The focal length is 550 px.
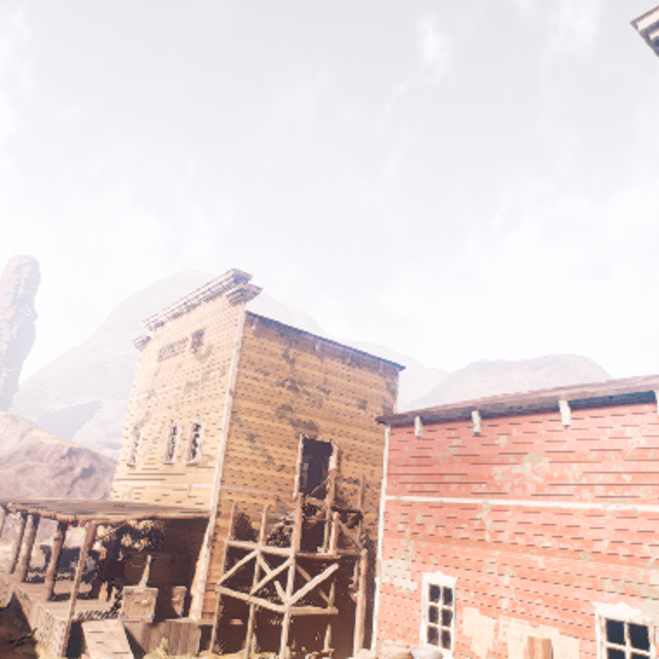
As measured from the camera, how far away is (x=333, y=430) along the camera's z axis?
21382 mm

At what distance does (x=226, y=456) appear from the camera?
1820 cm

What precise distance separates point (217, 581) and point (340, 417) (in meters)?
7.67

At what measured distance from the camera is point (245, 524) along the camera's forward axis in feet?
59.4

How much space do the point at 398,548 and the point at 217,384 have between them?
8.99 meters

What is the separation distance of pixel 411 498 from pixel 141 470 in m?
13.8

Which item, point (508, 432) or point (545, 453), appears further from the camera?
point (508, 432)

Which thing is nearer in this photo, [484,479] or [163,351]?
[484,479]

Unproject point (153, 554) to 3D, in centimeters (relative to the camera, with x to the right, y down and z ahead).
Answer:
(-548, 698, 1655)

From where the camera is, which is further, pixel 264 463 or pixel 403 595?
pixel 264 463

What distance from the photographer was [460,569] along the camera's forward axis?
40.2ft

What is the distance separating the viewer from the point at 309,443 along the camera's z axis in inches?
1087

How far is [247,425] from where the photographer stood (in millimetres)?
18955

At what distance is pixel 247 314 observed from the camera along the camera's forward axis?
19.9m

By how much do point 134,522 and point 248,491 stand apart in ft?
22.5

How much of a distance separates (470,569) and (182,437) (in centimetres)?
1229

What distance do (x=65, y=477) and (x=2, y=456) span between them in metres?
7.32

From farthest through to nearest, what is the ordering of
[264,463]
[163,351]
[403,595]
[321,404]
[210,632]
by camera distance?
[163,351], [321,404], [264,463], [210,632], [403,595]

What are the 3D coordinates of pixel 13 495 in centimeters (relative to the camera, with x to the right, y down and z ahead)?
(-3084, 1621, 5151)

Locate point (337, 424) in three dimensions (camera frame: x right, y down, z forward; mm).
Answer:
(241, 3763, 21574)

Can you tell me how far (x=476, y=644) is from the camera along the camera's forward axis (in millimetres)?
11418

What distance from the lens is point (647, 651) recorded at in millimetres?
10166

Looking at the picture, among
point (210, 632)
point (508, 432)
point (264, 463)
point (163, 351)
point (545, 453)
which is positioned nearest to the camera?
point (545, 453)
